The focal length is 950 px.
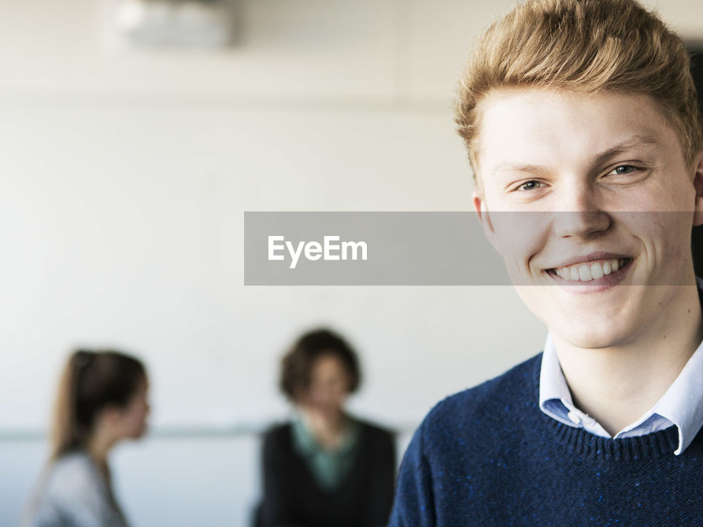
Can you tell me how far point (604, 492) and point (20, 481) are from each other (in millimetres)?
3650

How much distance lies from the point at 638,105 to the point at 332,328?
3442 millimetres

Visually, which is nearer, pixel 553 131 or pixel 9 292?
pixel 553 131

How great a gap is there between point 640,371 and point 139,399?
2.31 metres

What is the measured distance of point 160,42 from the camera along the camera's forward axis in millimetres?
4058

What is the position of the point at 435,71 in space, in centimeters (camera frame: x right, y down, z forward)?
(38, -88, 429)

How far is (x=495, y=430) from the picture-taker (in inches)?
43.0

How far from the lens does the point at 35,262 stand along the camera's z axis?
4.19 metres

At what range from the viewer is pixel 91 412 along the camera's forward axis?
298cm

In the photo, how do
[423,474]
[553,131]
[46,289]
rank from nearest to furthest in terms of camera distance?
[553,131] → [423,474] → [46,289]

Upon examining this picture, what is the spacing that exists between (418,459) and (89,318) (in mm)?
3316

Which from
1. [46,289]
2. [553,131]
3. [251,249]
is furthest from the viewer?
[46,289]

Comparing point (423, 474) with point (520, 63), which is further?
point (423, 474)

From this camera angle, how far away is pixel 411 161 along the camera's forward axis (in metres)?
4.31

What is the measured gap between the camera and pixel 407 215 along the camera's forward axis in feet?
14.7

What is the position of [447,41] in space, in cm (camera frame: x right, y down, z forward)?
(44, -102, 429)

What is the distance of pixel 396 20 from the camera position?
168 inches

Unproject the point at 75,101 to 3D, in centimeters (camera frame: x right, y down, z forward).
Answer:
(-120, -71, 419)

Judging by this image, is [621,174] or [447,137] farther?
[447,137]

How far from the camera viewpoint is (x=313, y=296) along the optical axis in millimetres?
4324

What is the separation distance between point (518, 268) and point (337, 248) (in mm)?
1345

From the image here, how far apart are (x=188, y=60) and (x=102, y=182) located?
66cm

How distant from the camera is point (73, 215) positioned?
4.19 metres
